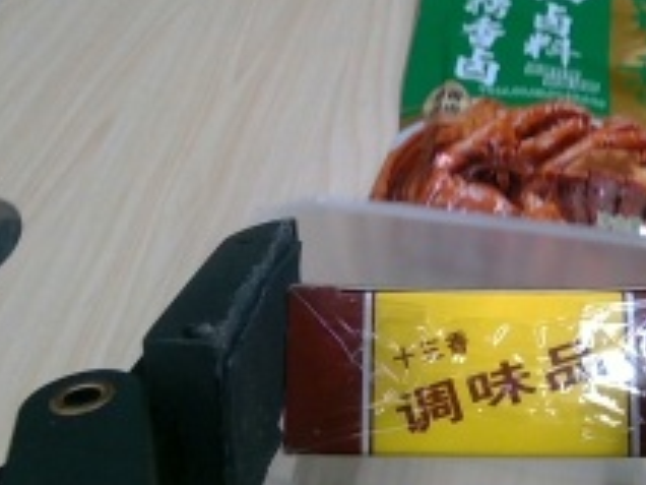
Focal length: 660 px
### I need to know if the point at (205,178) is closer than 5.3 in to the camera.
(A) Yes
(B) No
(B) No

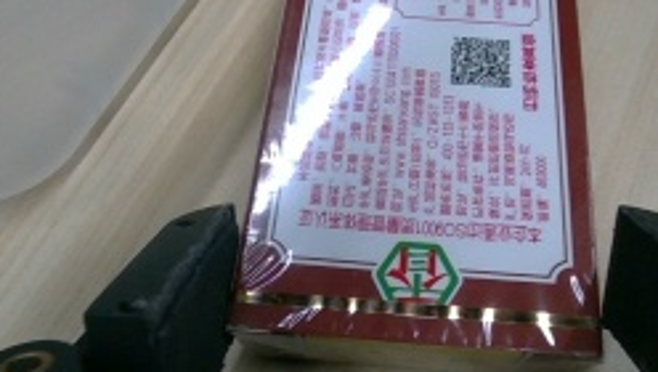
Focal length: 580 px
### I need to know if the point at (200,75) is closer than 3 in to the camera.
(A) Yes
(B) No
(B) No

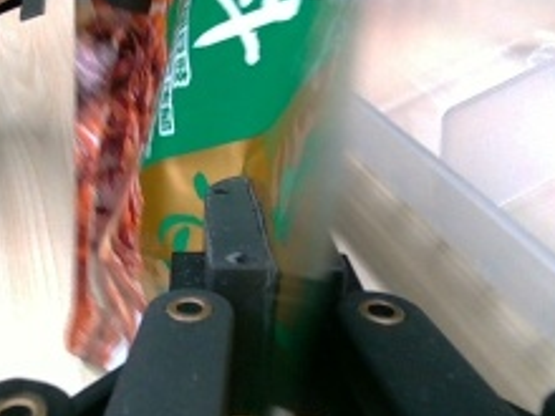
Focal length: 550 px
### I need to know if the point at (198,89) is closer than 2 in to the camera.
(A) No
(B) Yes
(A) No

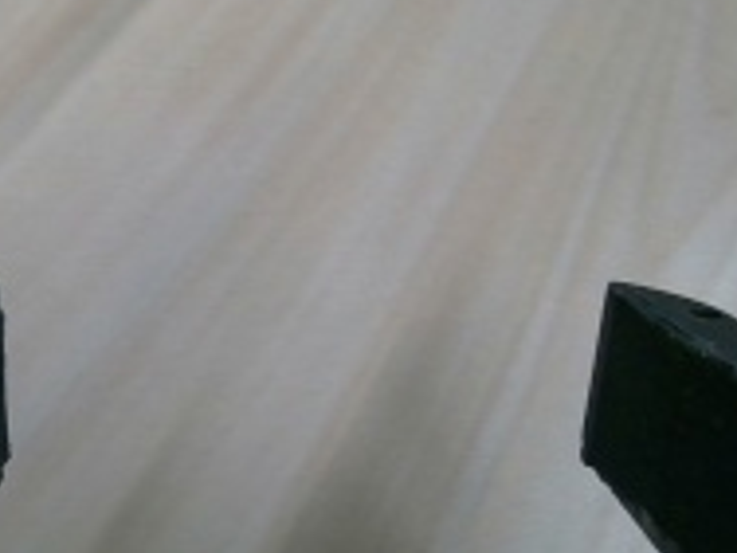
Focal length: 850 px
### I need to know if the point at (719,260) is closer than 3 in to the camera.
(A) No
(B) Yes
(A) No

